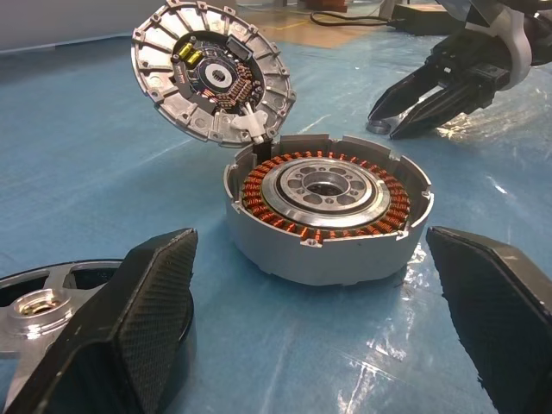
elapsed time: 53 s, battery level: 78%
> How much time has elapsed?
The elapsed time is 53 seconds.
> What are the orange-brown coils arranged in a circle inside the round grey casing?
Copper motor windings
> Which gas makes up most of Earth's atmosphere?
Nitrogen
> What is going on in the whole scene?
A round grey motor housing sits open on a blue plastic sheet, with its copper windings showing and a round part carrying a circuit board tilted up behind it. Another dark, round part with a metal hub is at the lower left. Two dark gripper fingers reach in from the bottom, and another gripper is visible at the upper right.
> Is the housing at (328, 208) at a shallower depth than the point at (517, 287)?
no
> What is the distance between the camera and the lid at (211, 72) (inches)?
7.4 inches
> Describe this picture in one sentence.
An opened electric motor with copper windings sits on a blue plastic-covered surface, with dark gripper fingers at the edges of the view.
